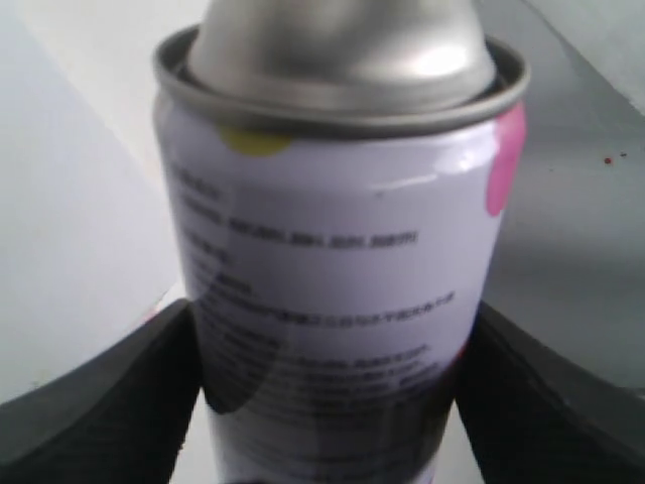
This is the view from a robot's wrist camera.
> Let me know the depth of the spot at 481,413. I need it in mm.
It's roughly 104 mm from the lens.
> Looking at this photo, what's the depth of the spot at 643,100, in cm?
It's about 63 cm away.
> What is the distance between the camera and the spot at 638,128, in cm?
I'd say 67 cm.
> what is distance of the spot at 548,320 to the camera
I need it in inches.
I'd say 36 in.
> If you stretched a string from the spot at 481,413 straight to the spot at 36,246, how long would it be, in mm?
The distance is about 199 mm.
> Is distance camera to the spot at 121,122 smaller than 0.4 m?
Yes.
